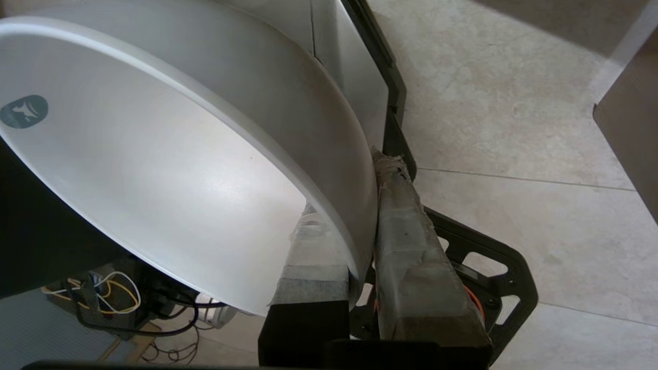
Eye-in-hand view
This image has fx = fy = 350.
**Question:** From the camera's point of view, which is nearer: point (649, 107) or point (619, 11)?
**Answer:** Point (649, 107).

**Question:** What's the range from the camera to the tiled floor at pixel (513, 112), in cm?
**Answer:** 62.0 centimetres.

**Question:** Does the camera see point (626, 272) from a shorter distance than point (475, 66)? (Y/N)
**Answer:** N.

